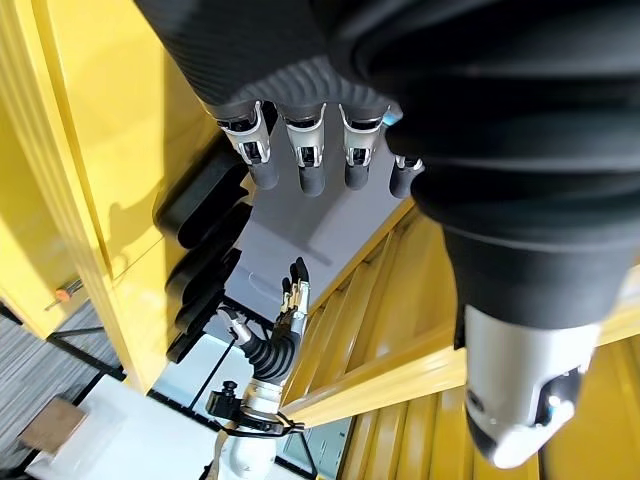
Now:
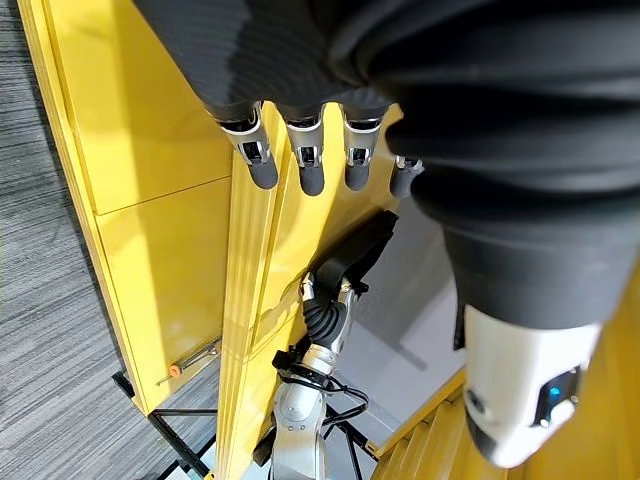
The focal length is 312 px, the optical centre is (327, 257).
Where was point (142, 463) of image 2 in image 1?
[62, 379]
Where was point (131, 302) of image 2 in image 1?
out of view
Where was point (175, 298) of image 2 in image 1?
[36, 222]
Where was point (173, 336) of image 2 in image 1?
[51, 260]
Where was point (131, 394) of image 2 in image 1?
[19, 323]
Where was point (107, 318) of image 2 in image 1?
out of view
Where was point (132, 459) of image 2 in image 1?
[48, 378]
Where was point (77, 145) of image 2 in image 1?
out of view
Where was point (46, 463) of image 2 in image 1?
out of view
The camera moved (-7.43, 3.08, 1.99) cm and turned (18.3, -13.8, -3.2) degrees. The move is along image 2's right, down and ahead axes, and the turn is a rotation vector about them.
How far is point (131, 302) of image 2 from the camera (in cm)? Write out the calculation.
In image 1: out of view, so can't triangulate
Estimated depth ≈ 67.4 cm
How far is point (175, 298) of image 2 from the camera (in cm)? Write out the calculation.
In image 1: (36, 222)
Lens distortion: small
Without the rotation = (36, 222) rotated by (-18.3, 13.8, 3.2) degrees = (150, 309)
Shift in x = 150 − 175 = -25 px
Pixels from centre = 150 − 327 = -177 px
Depth = (focal length × move right − pixels from centre × move ahead) ÷ shift = (312 × (-7.43) − (-177) × 1.99) ÷ (-25) = (-2318.16 − (-352.23)) ÷ (-25) = -1965.93 ÷ (-25) = 78.6 cm
